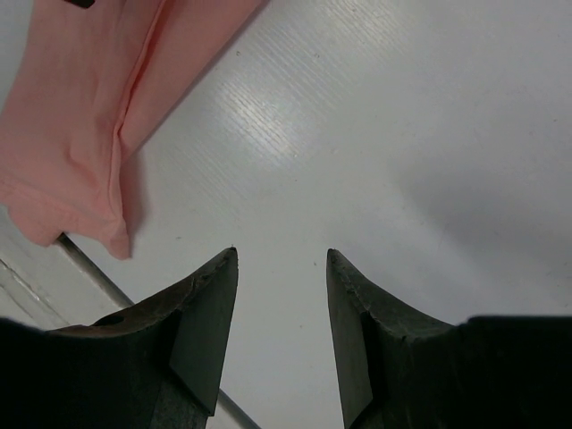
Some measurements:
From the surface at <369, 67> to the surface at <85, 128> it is 25.8 centimetres.
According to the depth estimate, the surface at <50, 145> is 33.6 centimetres from the camera.
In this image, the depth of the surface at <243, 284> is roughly 33.9 centimetres.
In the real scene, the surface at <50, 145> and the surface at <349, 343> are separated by 36.4 centimetres, point to point.
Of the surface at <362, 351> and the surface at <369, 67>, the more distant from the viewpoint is the surface at <369, 67>.
